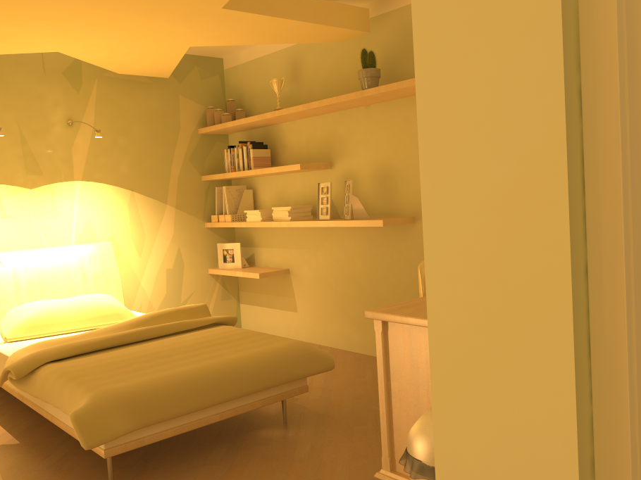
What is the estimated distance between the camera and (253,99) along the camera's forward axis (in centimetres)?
518

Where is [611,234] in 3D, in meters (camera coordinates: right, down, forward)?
(0.53, -0.01, 1.13)

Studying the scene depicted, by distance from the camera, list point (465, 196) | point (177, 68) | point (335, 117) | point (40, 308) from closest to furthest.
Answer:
point (465, 196) → point (40, 308) → point (335, 117) → point (177, 68)

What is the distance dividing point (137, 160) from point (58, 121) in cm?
66

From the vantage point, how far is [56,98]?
454cm

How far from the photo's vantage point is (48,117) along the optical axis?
14.8ft

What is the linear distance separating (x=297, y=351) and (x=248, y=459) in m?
0.54

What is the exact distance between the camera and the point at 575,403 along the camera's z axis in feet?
3.79

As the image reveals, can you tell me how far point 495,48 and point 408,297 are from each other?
2994 millimetres

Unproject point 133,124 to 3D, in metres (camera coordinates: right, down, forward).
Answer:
(-1.48, -0.91, 4.93)

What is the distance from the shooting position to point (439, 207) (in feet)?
4.42

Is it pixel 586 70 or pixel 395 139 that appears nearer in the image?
pixel 586 70

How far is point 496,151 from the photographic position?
4.03 feet

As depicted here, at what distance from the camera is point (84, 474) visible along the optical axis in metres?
2.73

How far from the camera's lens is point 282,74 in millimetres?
4861

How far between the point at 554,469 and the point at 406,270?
9.54ft

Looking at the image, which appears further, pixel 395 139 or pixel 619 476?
pixel 395 139

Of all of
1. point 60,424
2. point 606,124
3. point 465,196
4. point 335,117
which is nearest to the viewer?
point 606,124

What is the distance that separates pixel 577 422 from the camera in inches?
45.5

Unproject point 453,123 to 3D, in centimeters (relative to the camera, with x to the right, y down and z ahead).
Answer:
(28, -24, 130)

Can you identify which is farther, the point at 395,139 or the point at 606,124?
the point at 395,139

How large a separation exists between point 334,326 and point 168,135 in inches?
81.8

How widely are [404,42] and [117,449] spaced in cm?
286
